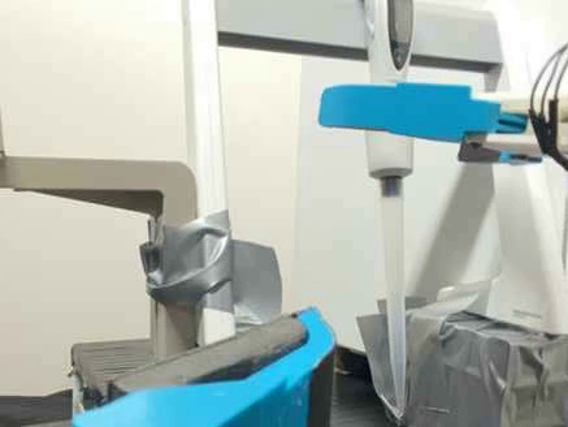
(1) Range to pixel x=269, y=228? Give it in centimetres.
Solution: around 116.4 cm
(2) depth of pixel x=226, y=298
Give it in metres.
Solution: around 0.374 m
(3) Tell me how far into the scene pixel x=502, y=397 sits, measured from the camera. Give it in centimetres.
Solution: around 45.3 cm
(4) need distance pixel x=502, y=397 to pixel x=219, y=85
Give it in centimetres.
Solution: around 32.4 cm
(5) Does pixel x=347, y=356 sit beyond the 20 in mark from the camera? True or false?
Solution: true
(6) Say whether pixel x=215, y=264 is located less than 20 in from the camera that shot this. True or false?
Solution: true
